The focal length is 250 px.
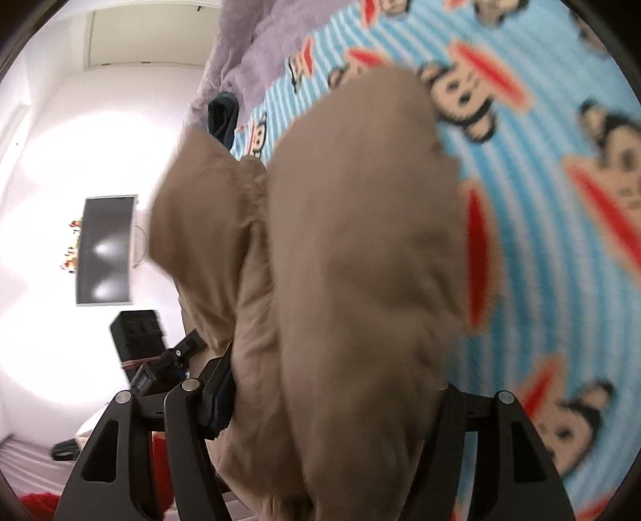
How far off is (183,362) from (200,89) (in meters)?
0.901

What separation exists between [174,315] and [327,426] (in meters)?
1.613

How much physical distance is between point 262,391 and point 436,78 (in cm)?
19.9

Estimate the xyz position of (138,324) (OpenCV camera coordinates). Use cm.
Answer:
(-21.4, 6.2, 24.3)

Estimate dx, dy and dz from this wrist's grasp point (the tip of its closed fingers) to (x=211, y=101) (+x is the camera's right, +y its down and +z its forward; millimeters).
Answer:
(-236, -431, 298)

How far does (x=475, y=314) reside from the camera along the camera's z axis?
10.9 cm

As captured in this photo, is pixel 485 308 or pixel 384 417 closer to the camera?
pixel 384 417

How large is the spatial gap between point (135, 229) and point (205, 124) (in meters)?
1.020

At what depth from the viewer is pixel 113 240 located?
3.795ft

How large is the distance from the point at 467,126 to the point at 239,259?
0.142 m

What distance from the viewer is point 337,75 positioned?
0.620 feet

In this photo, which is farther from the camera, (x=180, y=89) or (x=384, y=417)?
(x=180, y=89)

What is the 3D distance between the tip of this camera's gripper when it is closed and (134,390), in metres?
0.233

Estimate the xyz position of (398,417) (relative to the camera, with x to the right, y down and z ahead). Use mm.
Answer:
(25, 43, 62)

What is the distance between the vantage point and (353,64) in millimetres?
171

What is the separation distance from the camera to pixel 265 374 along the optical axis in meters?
0.080

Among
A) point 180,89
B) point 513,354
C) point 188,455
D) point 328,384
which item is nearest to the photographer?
point 188,455

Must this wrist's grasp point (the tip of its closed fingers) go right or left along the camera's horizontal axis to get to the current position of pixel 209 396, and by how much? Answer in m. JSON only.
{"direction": "left", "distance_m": 0.037}

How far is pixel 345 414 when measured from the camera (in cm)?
6.2

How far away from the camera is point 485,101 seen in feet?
0.288

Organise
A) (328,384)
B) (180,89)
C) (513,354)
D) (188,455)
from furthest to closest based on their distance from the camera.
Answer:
(180,89) > (513,354) > (328,384) > (188,455)

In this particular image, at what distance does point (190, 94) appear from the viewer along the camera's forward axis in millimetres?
1666

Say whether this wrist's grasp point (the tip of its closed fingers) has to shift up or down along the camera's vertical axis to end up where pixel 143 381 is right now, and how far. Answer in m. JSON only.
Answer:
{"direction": "down", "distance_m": 0.078}

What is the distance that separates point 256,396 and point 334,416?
0.100 feet

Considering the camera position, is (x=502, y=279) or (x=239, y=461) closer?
(x=239, y=461)

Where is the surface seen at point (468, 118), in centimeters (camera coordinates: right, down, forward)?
(8.8, -8.9, 10.0)

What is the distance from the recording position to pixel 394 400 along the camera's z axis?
0.063m
